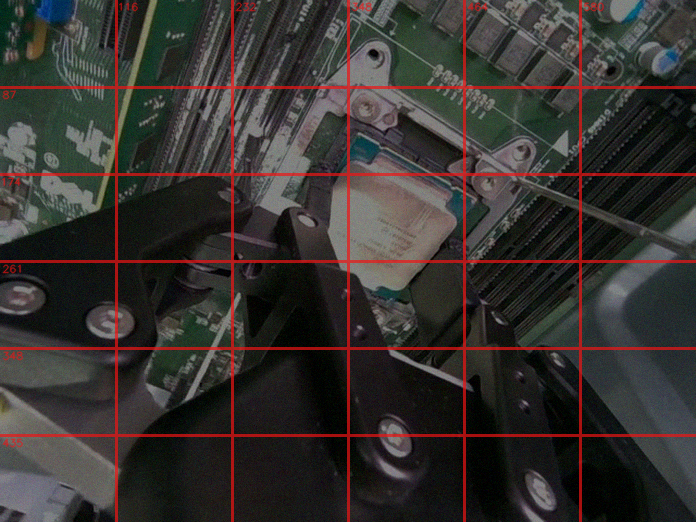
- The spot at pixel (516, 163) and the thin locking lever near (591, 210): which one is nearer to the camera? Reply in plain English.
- Of the thin locking lever near (591, 210) and the spot at pixel (516, 163), the one nearer the lens is the thin locking lever near (591, 210).
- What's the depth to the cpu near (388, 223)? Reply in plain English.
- The cpu near (388, 223) appears at a camera distance of 5.7 in.
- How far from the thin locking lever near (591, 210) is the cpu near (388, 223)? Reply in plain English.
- The real-world distance between the cpu near (388, 223) and the thin locking lever near (591, 210) is approximately 2.4 in.
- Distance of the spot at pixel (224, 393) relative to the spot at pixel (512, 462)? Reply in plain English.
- The segment joining the spot at pixel (512, 462) and the spot at pixel (224, 393) has a length of 1.9 in.
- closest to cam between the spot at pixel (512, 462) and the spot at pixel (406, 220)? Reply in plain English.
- Of the spot at pixel (512, 462) and the spot at pixel (406, 220), the lower depth value goes to the spot at pixel (512, 462).
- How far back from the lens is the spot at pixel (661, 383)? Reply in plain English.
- From the lens, the spot at pixel (661, 383) is about 5.2 in away.
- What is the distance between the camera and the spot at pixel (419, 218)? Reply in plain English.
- Measured from the camera, the spot at pixel (419, 218) is 5.7 in away.
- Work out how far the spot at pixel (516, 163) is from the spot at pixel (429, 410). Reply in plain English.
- Measured in 3D, the distance from the spot at pixel (516, 163) to the spot at pixel (429, 410) is 3.7 in.
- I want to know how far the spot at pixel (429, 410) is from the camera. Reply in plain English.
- Looking through the camera, the spot at pixel (429, 410) is about 3.1 in away.
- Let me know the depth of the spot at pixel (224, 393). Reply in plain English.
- The picture puts the spot at pixel (224, 393) at a depth of 2.5 in.
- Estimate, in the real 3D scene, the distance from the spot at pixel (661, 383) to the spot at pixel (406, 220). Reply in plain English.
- The spot at pixel (661, 383) and the spot at pixel (406, 220) sit about 3.7 in from each other.
